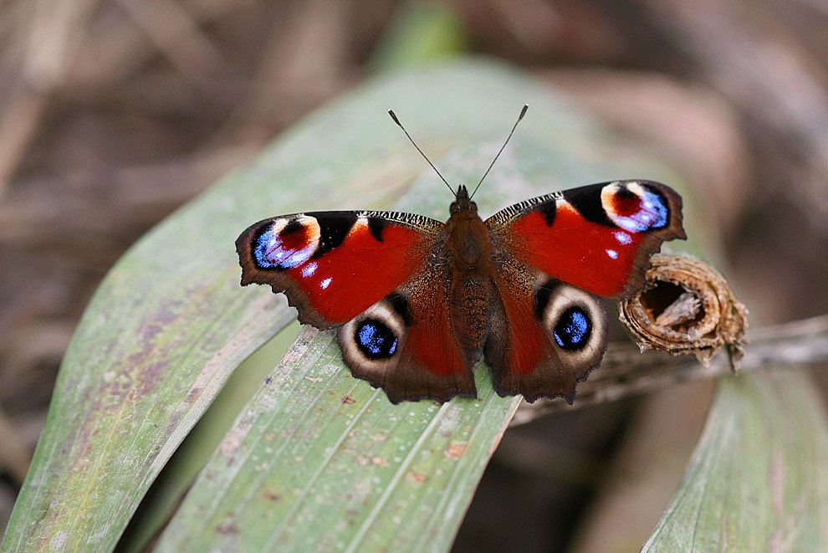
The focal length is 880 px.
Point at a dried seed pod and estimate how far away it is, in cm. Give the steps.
Location: (686, 311)
Edge pixels: (639, 293), (744, 338)
Span in the image = √((744 − 639)² + (338 − 293)²) = 114 px
Physical span ≈ 1.4 cm
Distance = focal length × physical span / span in the image = 880 × 1.4 / 114 = 10.8 cm
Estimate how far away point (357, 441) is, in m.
0.095
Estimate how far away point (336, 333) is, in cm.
10.7
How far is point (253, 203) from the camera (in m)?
0.132
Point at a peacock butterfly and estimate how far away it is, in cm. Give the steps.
Location: (467, 283)
Edge pixels: (242, 283), (684, 236)
Span in the image = √((684 − 242)² + (283 − 236)²) = 444 px
Physical span ≈ 5.6 cm
Distance = focal length × physical span / span in the image = 880 × 5.6 / 444 = 11.1 cm
